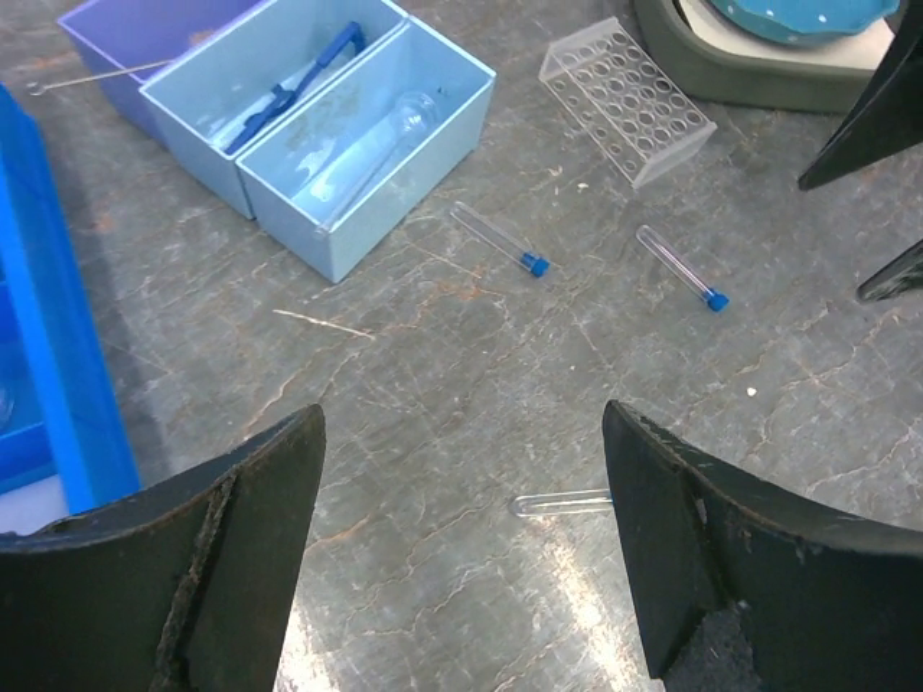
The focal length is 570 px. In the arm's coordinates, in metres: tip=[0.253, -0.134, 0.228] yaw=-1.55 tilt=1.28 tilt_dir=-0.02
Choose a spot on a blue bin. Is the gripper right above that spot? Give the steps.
Blue bin: at (65, 431)
Spot straight below the gripper: (418, 515)
Gap right in the picture ≈ -0.167 m
Gap up in the picture ≈ 0.024 m
Picture right, in the arm's axes = (cos(yaw), sin(yaw)) = (cos(-1.55), sin(-1.55)) = (0.021, -1.000)
Picture up, in the arm's axes = (-sin(yaw), cos(yaw)) = (1.000, 0.021)
Move = gap right · picture right + gap up · picture up = -0.167 · (0.021, -1.000) + 0.024 · (1.000, 0.021) = (0.020, 0.168) m
Goal = tip + move = (0.253, -0.134) + (0.020, 0.168) = (0.273, 0.034) m
Length of the move = √(0.020² + 0.168²) = 0.169 m
Lined up (within 0.02 m)? 0.169 ≥ 0.02, so no
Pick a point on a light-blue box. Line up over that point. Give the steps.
Light-blue box: at (328, 136)
Spot straight below the gripper: (418, 515)
Gap right in the picture ≈ -0.074 m
Gap up in the picture ≈ 0.250 m
Picture right, in the arm's axes = (cos(yaw), sin(yaw)) = (cos(-1.55), sin(-1.55)) = (0.021, -1.000)
Picture up, in the arm's axes = (-sin(yaw), cos(yaw)) = (1.000, 0.021)
Move = gap right · picture right + gap up · picture up = -0.074 · (0.021, -1.000) + 0.250 · (1.000, 0.021) = (0.248, 0.079) m
Goal = tip + move = (0.253, -0.134) + (0.248, 0.079) = (0.501, -0.055) m
Length of the move = √(0.248² + 0.079²) = 0.260 m
Lined up already (within 0.02 m)? 0.260 ≥ 0.02, so no
